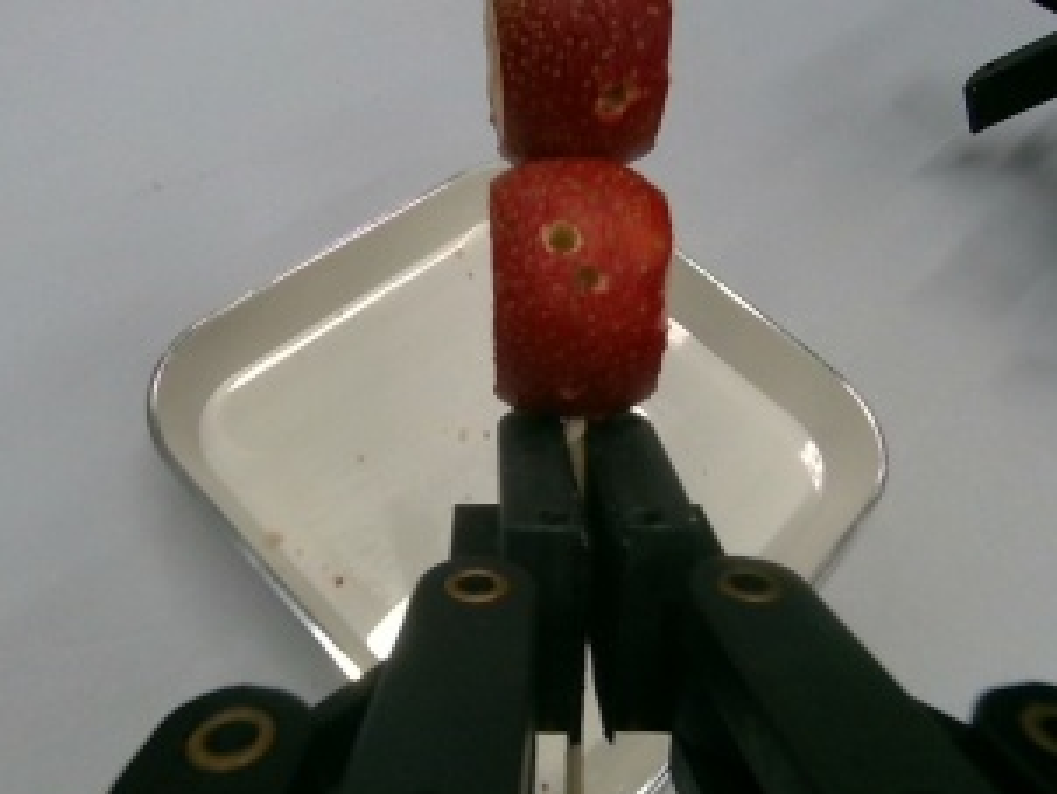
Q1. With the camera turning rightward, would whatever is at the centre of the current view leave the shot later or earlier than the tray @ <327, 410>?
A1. later

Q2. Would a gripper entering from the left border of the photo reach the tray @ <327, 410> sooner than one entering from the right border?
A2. yes

